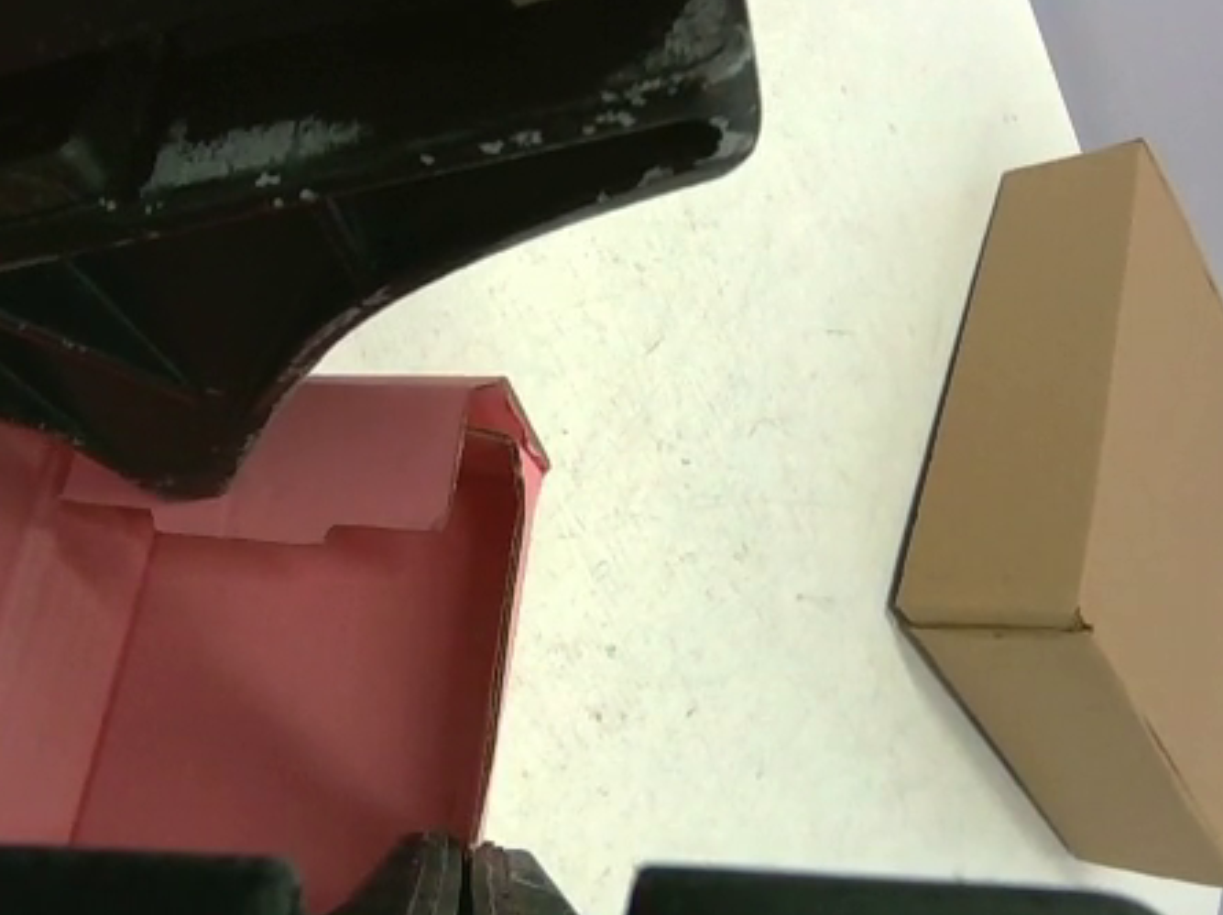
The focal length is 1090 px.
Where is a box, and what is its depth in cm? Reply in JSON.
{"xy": [1078, 559], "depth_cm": 33.4}
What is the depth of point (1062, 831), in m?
0.438
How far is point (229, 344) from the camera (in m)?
0.134
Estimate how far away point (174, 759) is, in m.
0.178
